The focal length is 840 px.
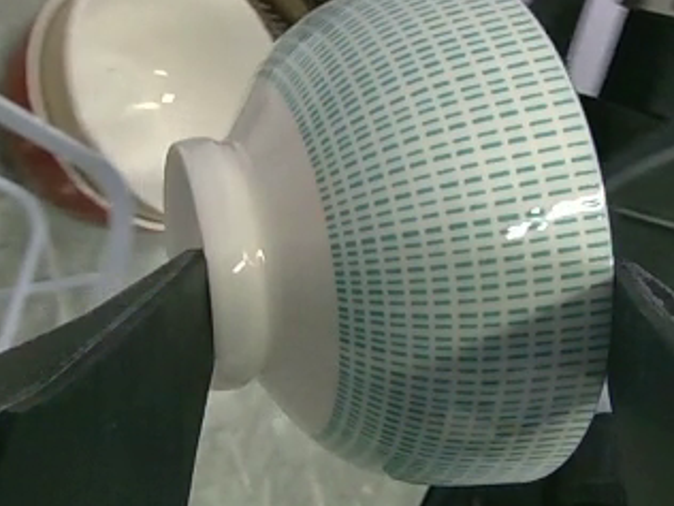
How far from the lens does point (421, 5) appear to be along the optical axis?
0.144 m

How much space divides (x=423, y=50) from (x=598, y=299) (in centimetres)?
5.0

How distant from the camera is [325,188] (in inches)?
5.33

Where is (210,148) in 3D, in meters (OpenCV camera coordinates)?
(-0.022, -0.019, 0.150)

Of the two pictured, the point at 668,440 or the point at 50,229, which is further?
the point at 50,229

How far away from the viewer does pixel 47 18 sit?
33.2 centimetres

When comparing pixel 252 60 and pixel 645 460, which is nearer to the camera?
pixel 645 460

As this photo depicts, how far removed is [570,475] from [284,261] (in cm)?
45.0

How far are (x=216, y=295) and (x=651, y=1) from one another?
212 mm

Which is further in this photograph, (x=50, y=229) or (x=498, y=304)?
(x=50, y=229)

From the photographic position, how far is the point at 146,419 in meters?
0.118

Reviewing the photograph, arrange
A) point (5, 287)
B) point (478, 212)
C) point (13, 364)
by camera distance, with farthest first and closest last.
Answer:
point (5, 287) → point (478, 212) → point (13, 364)

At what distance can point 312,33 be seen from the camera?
0.150m

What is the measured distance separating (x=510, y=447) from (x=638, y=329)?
3.6cm

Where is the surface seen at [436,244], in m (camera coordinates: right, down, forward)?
(0.015, -0.001, 0.129)

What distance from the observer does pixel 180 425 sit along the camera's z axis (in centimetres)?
13.2

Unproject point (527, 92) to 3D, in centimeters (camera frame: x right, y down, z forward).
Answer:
(3.1, -2.6, 13.1)

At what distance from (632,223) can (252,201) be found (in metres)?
0.119

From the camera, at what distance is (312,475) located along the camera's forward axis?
1.632 feet

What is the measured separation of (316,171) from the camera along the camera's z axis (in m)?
0.137

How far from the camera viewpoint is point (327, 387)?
0.145 meters

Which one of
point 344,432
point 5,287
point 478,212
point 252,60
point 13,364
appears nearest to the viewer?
point 13,364
